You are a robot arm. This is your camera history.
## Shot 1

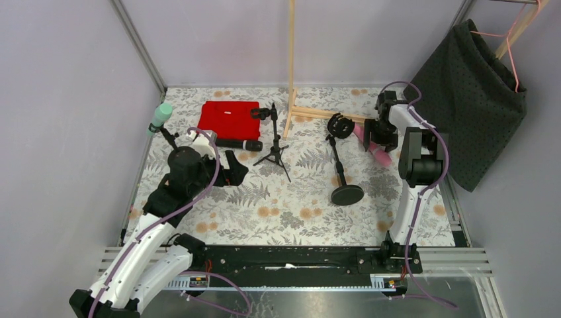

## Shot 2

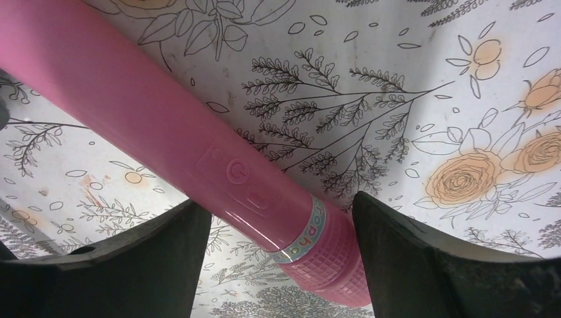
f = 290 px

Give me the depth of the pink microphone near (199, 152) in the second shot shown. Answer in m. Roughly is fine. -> about 0.10m
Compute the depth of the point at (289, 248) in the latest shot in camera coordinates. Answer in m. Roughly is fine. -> about 0.12m
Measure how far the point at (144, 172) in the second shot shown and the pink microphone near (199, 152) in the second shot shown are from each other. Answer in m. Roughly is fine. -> about 0.06m
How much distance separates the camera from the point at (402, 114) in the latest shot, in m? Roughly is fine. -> about 0.13m
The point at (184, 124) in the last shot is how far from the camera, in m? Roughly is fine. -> about 0.10m
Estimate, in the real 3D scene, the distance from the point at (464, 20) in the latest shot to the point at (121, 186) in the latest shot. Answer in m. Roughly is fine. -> about 0.18m
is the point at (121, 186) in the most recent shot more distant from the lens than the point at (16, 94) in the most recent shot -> yep
